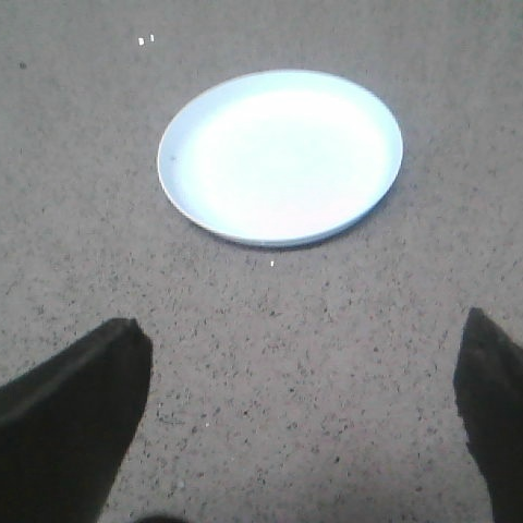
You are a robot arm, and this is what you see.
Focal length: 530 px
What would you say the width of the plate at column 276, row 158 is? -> Approximately 180 mm
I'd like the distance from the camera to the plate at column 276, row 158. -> Approximately 420 mm
